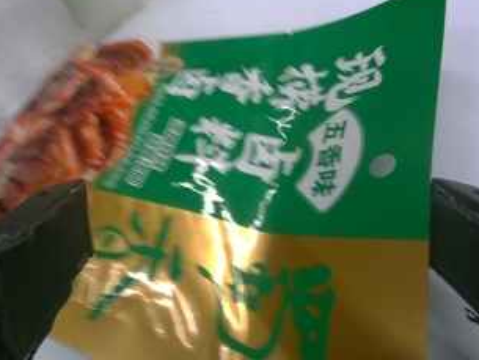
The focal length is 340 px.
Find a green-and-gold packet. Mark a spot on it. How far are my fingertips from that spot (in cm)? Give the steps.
Where the fingertips would meet: pixel (250, 190), depth ≈ 11.2 cm
Green-and-gold packet: pixel (269, 219), depth ≈ 12.4 cm
Ahead = object depth − fingertip depth = 12.4 − 11.2 = 1.2 cm
Right of the fingertips ≈ 0.8 cm
Down from the fingertips ≈ 1.1 cm
Distance = √(ahead² + right² + down²) = √(1.2² + 0.8² + 1.1²) = 1.8 cm
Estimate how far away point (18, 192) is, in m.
0.165
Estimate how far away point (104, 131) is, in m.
0.169
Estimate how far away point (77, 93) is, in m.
0.194
